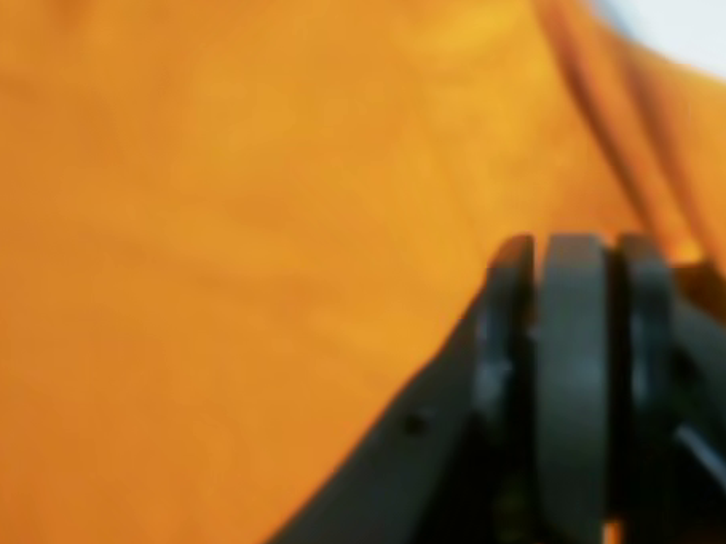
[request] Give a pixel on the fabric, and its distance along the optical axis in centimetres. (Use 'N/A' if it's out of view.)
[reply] (47, 155), 22 cm
